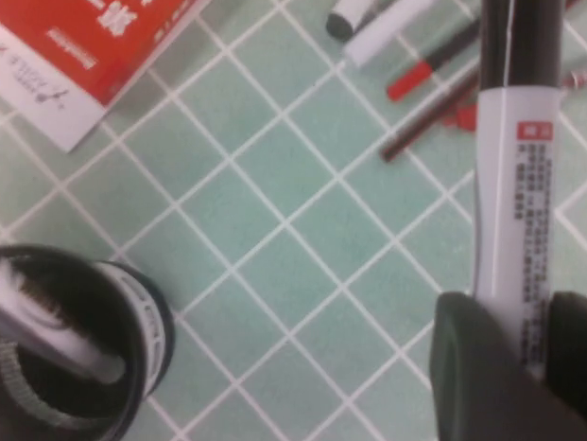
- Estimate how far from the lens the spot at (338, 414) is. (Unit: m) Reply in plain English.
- In camera coordinates, the spot at (338, 414) has a depth of 0.316 metres.
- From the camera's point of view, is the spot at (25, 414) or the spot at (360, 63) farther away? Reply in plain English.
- Between the spot at (25, 414) and the spot at (360, 63), the one that lies farther from the camera is the spot at (360, 63).
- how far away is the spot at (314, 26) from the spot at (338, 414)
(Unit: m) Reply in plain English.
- The segment joining the spot at (338, 414) and the spot at (314, 26) has a length of 0.220 metres.
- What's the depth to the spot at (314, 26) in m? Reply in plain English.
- The distance from the camera to the spot at (314, 26) comes out to 0.332 metres.
